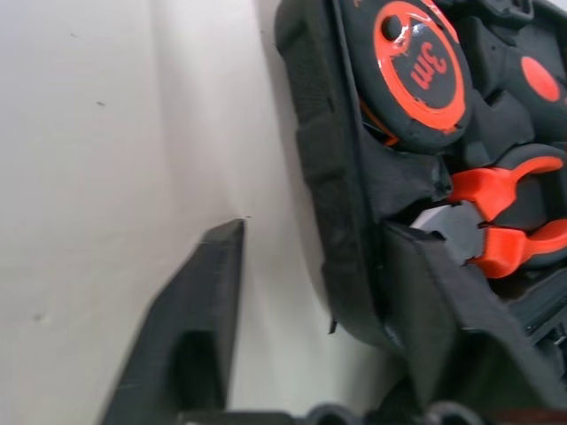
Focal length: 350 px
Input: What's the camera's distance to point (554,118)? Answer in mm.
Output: Approx. 155 millimeters
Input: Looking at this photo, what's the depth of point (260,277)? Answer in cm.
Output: Approx. 10.2 centimeters
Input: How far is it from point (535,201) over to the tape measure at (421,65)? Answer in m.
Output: Approx. 0.086 meters
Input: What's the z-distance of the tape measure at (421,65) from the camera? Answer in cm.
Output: Approx. 11.0 centimeters
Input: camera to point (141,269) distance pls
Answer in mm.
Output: Approx. 85 millimeters
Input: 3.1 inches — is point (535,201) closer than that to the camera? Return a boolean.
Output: False
